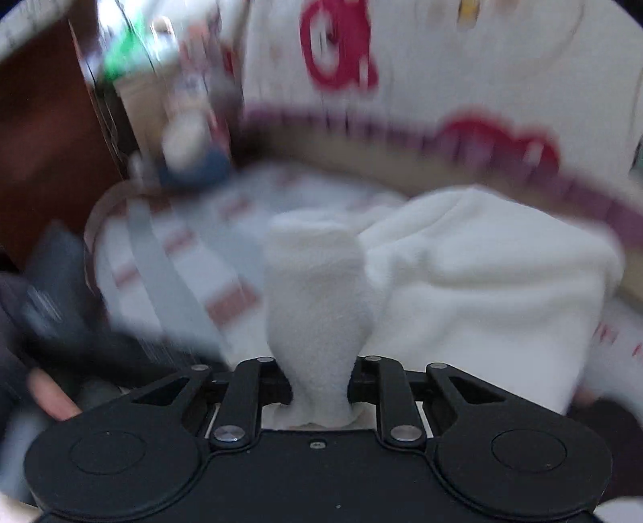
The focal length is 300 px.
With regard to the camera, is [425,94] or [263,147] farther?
[263,147]

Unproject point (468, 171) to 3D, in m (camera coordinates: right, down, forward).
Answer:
(0.228, -0.163, 0.390)

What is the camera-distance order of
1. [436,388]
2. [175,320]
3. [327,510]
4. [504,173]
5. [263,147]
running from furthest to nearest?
[263,147] > [175,320] > [504,173] > [436,388] > [327,510]

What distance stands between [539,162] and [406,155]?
0.239 metres

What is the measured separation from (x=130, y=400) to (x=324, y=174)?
0.697 meters

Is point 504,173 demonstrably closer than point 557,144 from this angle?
No

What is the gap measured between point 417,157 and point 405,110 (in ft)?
0.273

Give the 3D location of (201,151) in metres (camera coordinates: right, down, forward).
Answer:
(-0.245, -0.267, 0.555)

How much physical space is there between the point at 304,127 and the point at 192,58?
1.344 feet

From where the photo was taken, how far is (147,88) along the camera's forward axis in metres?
0.620

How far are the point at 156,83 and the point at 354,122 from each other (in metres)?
0.608

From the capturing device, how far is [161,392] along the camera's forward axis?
0.074m

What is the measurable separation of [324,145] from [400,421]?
66.3cm

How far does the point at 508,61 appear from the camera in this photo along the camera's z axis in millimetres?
236

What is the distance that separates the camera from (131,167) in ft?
2.156

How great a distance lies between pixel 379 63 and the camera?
38.8 cm

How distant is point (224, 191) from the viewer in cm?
72.2

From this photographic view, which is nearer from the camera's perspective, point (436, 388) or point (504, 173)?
point (436, 388)

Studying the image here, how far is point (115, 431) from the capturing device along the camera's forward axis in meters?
0.048

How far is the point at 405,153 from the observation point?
1.547 feet

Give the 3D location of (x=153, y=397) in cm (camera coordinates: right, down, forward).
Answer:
(-4.7, 3.4, 7.1)

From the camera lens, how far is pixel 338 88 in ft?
1.601

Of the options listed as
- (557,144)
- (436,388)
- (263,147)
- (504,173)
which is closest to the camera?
(436,388)
